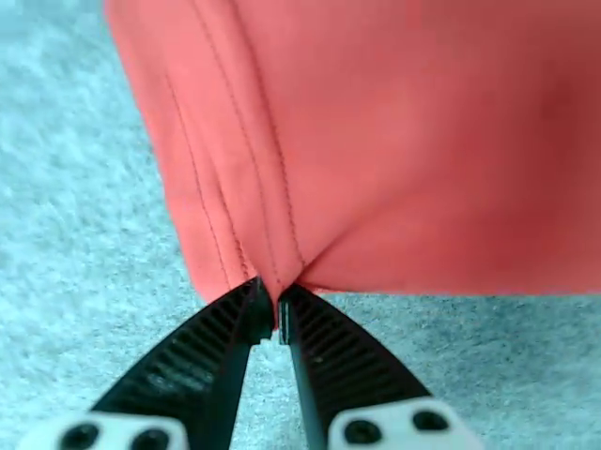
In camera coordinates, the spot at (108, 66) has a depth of 11 cm.
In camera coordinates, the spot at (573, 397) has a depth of 18 cm.
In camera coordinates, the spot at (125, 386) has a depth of 8 cm.
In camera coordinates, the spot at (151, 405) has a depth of 8 cm.
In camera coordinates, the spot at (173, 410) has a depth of 8 cm.
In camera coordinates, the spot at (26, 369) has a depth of 18 cm.
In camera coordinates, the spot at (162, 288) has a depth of 15 cm.
